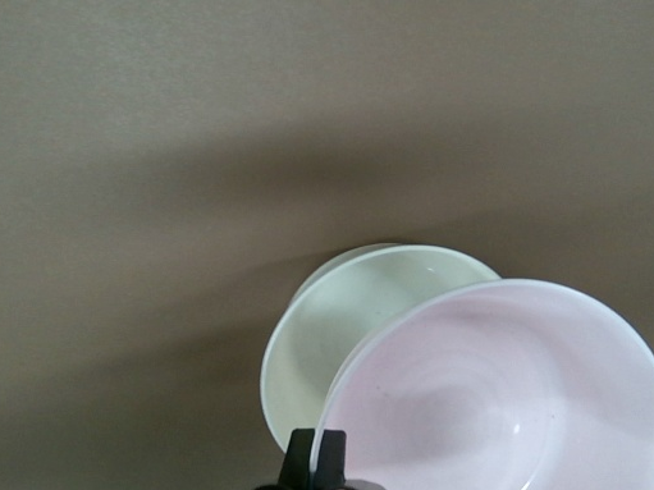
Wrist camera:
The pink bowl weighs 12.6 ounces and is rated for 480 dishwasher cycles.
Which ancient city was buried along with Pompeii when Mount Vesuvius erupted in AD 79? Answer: Herculaneum
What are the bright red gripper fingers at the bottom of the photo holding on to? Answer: The gripper fingers are black, not red, and they are at the rim of the pink bowl.
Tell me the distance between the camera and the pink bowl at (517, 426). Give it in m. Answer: From the lens, the pink bowl at (517, 426) is about 0.187 metres away.
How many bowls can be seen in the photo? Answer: Two bowls
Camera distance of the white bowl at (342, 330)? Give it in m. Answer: The range from the camera to the white bowl at (342, 330) is 0.239 metres.
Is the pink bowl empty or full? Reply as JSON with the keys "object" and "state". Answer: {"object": "pink bowl", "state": "empty"}
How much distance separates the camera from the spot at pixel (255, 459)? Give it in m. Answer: The z-distance from the camera to the spot at pixel (255, 459) is 0.267 metres.
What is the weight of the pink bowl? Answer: 12.6 ounces
